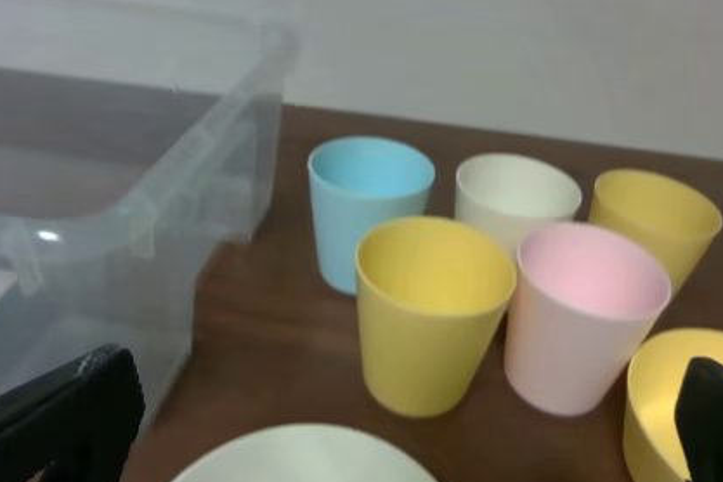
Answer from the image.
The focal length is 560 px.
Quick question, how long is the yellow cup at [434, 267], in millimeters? I'd guess 97 millimeters.
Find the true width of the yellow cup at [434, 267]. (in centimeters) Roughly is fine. It's about 6 centimeters across.
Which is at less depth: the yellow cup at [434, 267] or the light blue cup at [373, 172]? The nearer one is the yellow cup.
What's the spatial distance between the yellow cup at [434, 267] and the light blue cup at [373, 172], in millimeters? My estimate is 95 millimeters.
